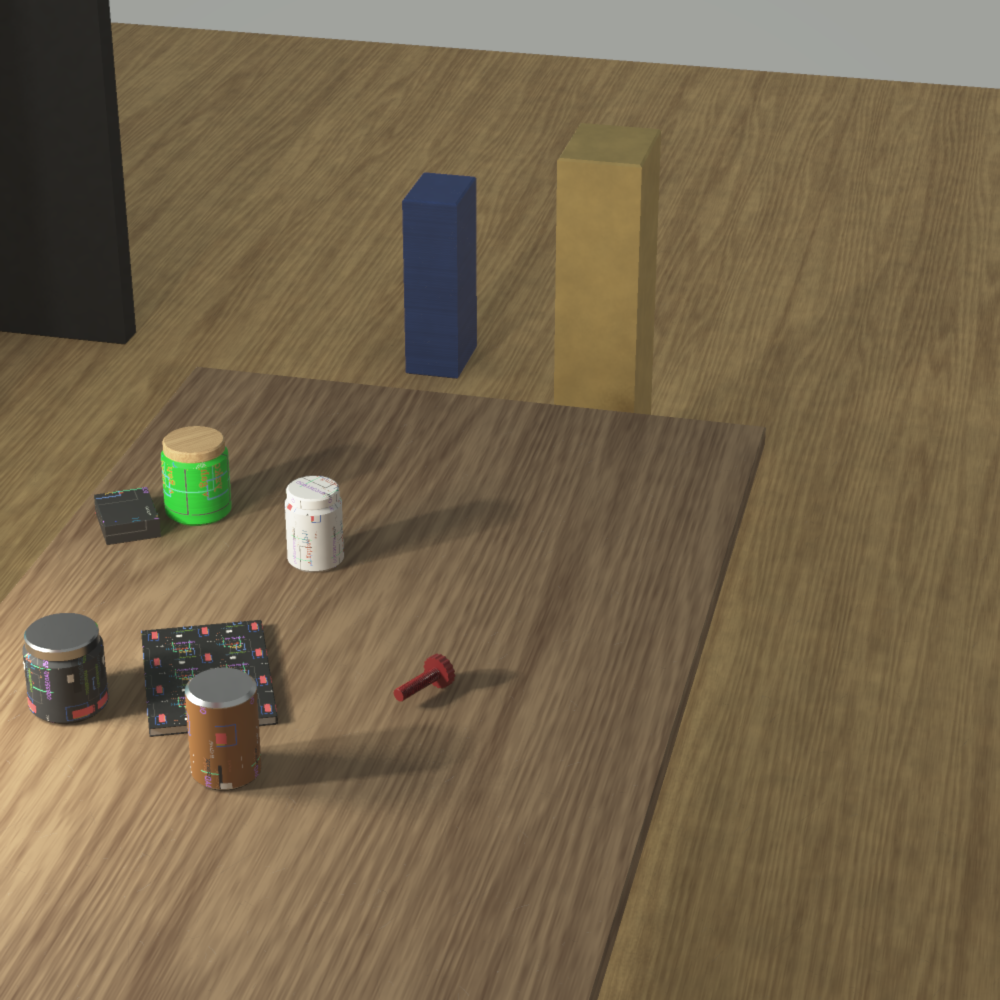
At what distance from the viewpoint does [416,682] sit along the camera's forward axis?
8.352 feet

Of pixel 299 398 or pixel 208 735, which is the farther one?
pixel 299 398

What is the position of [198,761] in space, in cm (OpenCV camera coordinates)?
(-31.4, 27.2, 239.9)

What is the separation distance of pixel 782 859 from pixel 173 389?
199.6 centimetres

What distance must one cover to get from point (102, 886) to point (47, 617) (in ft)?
1.238

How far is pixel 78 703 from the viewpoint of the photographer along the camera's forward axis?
2.503m

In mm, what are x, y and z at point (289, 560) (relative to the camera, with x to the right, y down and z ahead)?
(-257, 74, 2813)

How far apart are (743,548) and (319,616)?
5.839 ft

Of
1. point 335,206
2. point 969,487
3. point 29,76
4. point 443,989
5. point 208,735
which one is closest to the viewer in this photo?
point 443,989

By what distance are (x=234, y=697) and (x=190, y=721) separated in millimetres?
57

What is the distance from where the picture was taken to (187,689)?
2.382m

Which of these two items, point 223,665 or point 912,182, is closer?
point 223,665

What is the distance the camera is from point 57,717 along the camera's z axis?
2507 mm

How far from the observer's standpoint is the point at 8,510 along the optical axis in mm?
4490

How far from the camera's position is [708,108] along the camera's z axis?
259.03 inches

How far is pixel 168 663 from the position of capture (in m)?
2.605

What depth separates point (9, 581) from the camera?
4.252 m
